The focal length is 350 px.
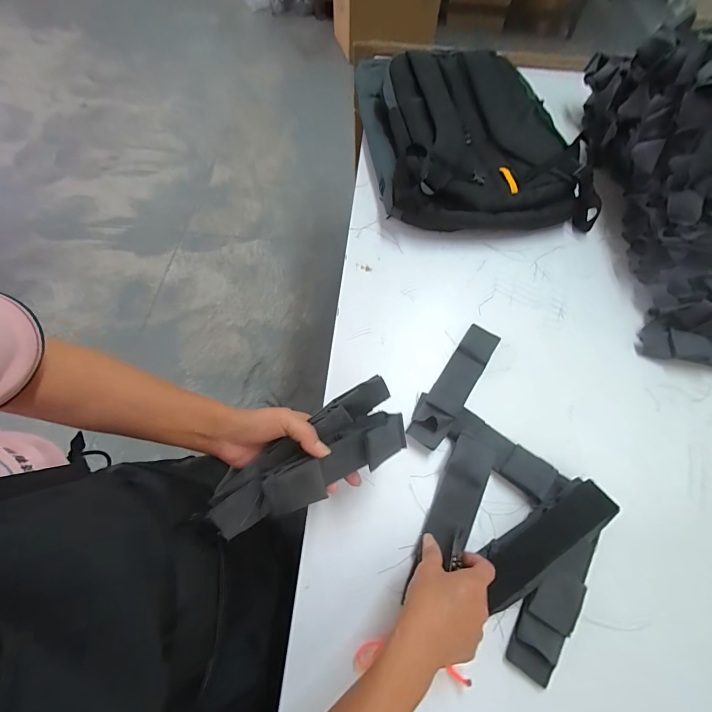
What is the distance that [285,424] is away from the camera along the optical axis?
1.060ft

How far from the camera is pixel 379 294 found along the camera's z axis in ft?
1.865

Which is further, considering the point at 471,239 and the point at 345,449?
the point at 471,239

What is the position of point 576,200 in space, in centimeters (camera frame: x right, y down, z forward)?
(39.9, -28.1, 63.9)

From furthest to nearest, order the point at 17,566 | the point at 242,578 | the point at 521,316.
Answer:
the point at 521,316
the point at 242,578
the point at 17,566

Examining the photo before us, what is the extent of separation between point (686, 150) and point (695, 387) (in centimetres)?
34.5

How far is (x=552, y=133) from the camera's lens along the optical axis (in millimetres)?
694

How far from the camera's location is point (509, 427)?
46.4 centimetres

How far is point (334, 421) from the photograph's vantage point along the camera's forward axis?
1.141ft

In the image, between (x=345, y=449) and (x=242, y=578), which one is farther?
(x=242, y=578)

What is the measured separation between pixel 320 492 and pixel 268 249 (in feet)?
5.075

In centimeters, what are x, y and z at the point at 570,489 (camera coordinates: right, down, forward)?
(24.3, 15.1, 40.1)

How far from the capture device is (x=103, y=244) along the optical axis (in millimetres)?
1887

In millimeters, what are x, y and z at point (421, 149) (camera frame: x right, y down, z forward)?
(107, -339, 582)

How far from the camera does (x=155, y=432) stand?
0.326 meters

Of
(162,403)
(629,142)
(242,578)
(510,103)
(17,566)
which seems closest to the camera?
(17,566)

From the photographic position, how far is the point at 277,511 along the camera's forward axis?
332 millimetres

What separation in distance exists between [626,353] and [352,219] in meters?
0.490

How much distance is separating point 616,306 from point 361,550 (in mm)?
542

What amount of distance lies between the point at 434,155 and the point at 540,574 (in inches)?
23.35

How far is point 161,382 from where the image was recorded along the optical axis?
33.3cm

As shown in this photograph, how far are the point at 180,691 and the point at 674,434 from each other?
63.7 centimetres

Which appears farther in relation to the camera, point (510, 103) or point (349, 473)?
point (510, 103)
